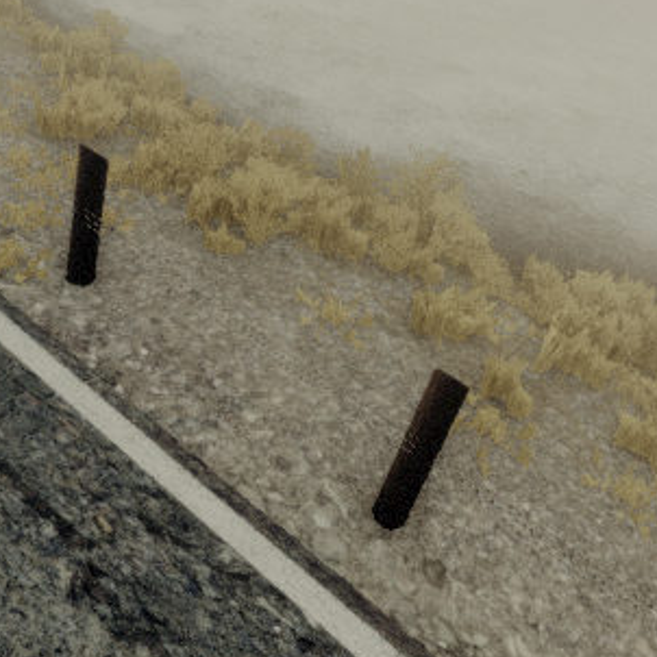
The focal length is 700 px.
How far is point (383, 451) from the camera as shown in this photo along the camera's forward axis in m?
4.38

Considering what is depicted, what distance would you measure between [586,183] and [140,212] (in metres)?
6.72

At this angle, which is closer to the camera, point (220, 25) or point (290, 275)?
point (290, 275)

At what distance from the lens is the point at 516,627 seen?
373 centimetres

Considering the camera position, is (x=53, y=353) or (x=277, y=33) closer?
(x=53, y=353)

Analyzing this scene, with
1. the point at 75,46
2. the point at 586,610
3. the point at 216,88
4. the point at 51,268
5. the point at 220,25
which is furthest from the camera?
the point at 220,25

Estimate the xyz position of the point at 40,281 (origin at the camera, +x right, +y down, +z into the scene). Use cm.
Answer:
(-198, -34, 464)

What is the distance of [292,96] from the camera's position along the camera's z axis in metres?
9.60

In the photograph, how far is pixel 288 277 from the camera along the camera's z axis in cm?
553

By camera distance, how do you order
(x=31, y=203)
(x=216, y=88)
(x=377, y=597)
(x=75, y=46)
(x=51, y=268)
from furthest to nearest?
(x=216, y=88) → (x=75, y=46) → (x=31, y=203) → (x=51, y=268) → (x=377, y=597)

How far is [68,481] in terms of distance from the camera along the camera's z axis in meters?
3.39

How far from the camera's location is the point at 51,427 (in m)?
3.60

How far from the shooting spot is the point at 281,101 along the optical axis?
30.6ft

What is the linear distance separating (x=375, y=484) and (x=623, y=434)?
6.30 ft

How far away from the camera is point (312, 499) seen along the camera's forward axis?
393 cm

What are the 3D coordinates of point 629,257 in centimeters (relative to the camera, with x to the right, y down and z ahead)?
(338, -86, 809)

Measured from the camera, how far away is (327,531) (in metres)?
3.80

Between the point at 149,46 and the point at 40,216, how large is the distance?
5.54 metres

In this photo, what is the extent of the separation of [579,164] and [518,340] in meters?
5.86

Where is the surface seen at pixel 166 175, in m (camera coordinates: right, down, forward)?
(-1.50, -1.42, 6.14)

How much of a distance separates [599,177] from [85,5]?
334 inches

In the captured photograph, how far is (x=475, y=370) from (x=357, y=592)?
2.15m

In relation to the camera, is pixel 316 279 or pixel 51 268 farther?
pixel 316 279
